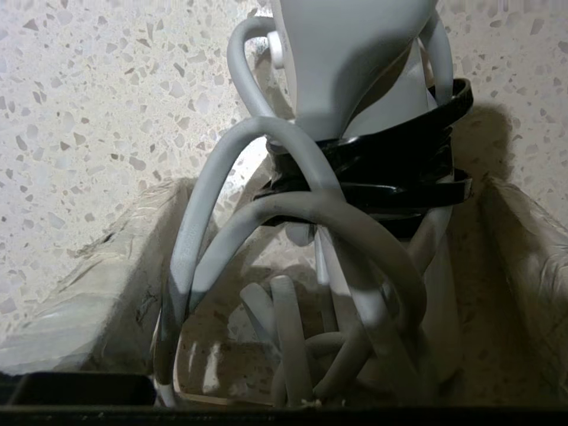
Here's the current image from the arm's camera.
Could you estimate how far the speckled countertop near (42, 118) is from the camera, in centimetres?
14.8 cm
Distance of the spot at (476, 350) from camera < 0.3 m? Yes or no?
yes
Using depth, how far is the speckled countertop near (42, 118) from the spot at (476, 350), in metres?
0.186 m
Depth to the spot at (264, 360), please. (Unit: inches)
5.5 in
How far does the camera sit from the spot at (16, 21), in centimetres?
14.5 cm
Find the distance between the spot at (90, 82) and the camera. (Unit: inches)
5.7 in
